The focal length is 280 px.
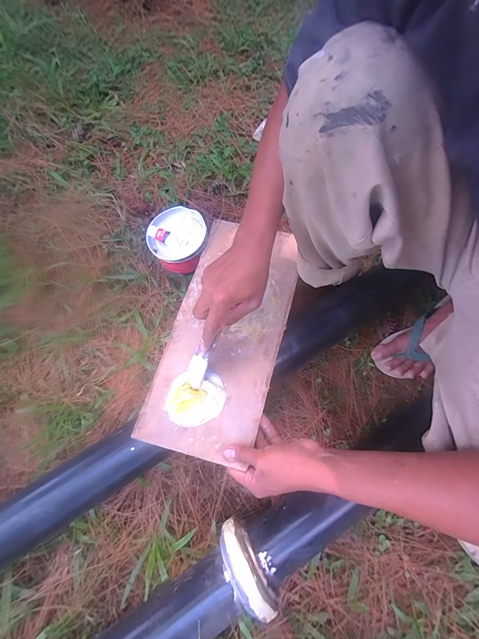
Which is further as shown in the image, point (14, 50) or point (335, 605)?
point (14, 50)

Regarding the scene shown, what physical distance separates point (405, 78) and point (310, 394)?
50.4cm

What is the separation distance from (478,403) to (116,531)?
23.54 inches

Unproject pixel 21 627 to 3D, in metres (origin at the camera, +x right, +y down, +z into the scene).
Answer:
(-0.356, 0.504, 0.465)

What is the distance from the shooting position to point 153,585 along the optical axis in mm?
459

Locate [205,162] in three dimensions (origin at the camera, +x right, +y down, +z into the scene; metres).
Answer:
(-0.089, -0.419, 0.759)

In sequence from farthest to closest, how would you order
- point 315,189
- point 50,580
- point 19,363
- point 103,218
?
1. point 103,218
2. point 19,363
3. point 50,580
4. point 315,189

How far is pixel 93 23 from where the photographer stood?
0.934 meters

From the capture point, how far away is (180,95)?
2.724 feet

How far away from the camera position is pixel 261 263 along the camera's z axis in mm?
388

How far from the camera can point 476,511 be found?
262 mm

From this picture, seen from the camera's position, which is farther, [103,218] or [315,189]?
[103,218]

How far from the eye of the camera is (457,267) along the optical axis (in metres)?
0.406

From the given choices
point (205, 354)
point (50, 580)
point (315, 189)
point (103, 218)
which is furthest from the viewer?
point (103, 218)

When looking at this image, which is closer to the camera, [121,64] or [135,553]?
[135,553]

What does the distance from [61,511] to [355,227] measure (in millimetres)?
574

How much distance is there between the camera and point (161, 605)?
42.2 cm

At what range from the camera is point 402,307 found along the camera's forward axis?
626 millimetres

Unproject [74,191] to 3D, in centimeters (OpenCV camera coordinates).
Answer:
(-41.4, -32.1, 71.4)

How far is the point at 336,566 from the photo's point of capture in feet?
1.669

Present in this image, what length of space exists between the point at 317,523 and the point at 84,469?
14.97 inches

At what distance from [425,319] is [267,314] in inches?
13.77

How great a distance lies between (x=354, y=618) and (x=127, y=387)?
1.882ft
